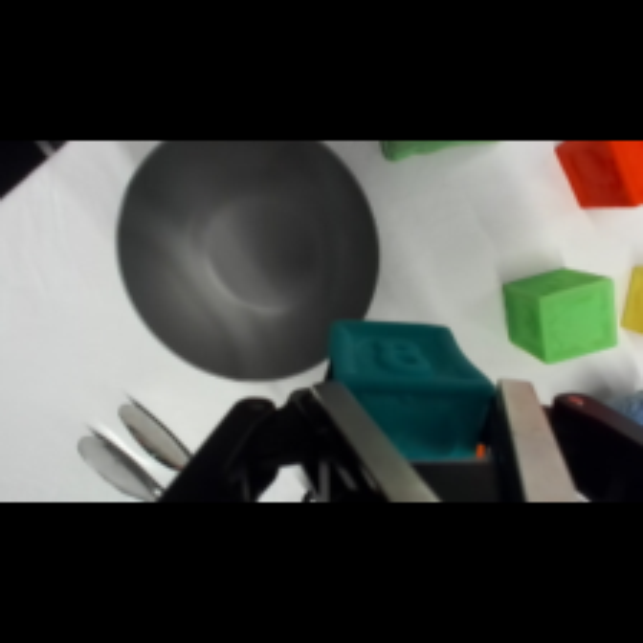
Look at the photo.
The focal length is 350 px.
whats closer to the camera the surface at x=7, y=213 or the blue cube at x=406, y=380 The blue cube at x=406, y=380.
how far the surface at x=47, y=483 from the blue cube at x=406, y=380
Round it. Around 41 cm.
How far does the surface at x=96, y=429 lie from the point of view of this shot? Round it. Around 33 cm.
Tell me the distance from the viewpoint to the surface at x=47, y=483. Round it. Around 35 cm.
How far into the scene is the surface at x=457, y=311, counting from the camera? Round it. Around 31 cm.
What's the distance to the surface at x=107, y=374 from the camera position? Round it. Around 32 cm.
